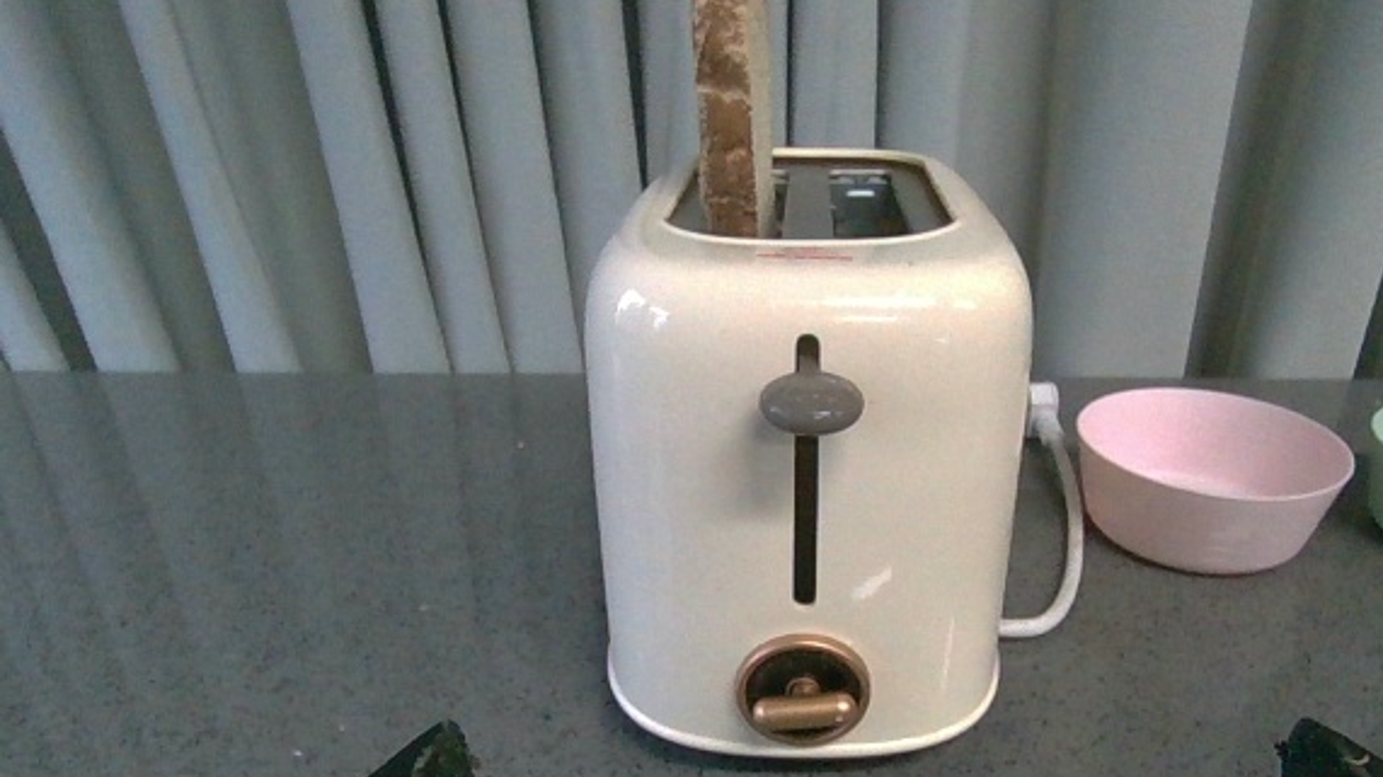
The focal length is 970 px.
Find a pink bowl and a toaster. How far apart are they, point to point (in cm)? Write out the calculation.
Pink bowl: pixel (1229, 507), depth ~ 38.7 cm
Toaster: pixel (810, 390), depth ~ 22.0 cm
Gap in the image plane ~ 17.6 cm
Depth gap = 38.7 - 22.0 = 16.7 cm
Straight-line distance = sqrt(gap in the image plane**2 + depth gap**2) = sqrt(17.6**2 + 16.7**2) = 24.3 cm
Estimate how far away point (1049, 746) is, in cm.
32.3
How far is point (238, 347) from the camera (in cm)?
62.7
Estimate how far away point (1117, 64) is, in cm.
52.5
